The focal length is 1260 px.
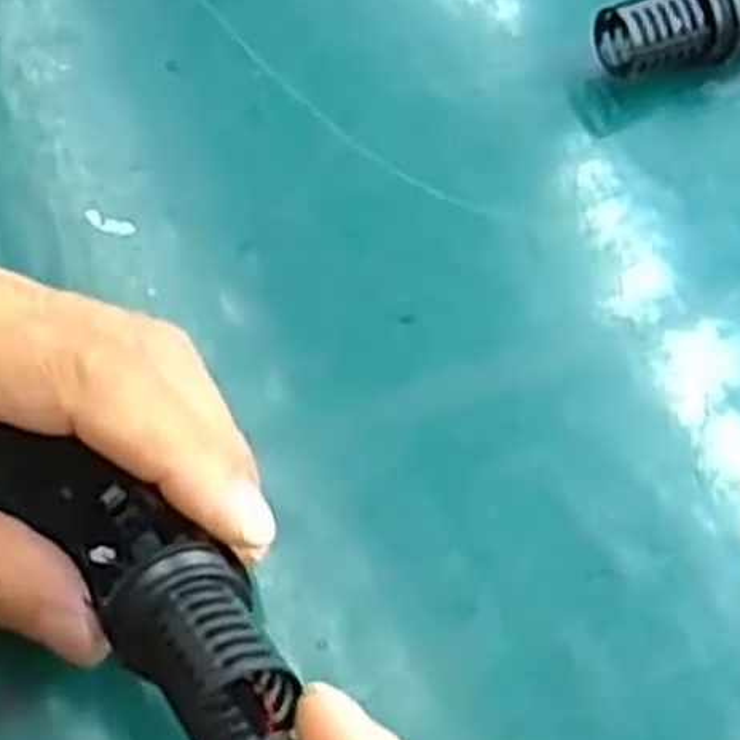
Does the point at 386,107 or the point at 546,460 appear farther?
the point at 386,107

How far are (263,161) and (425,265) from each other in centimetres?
6.0

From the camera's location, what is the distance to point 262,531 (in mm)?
272

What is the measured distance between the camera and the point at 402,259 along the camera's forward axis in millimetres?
380

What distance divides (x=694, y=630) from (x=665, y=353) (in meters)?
0.08

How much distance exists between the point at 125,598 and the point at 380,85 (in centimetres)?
20.5

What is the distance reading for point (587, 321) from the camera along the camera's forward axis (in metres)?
0.37

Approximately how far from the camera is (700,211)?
390mm

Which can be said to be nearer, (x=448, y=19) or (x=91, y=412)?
(x=91, y=412)

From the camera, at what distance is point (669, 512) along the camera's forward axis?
0.35 metres

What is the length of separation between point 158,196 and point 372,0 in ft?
0.34

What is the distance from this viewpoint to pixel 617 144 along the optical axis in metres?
0.40

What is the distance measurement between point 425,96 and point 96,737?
21.6 centimetres

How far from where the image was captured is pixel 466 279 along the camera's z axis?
377 millimetres

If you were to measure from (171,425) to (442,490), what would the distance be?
10.7 cm

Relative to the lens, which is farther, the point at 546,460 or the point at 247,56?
the point at 247,56

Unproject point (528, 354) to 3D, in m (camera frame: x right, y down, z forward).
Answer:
(0.046, -0.005, 0.367)

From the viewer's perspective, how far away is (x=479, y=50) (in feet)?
1.34

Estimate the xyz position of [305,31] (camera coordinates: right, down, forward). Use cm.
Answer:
(-2.1, -11.1, 40.8)

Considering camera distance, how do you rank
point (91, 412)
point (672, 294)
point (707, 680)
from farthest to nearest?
point (672, 294) → point (707, 680) → point (91, 412)

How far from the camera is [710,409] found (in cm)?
36.3

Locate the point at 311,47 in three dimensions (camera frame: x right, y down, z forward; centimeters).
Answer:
(-1.9, -10.5, 40.6)

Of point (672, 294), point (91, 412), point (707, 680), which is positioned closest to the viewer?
point (91, 412)
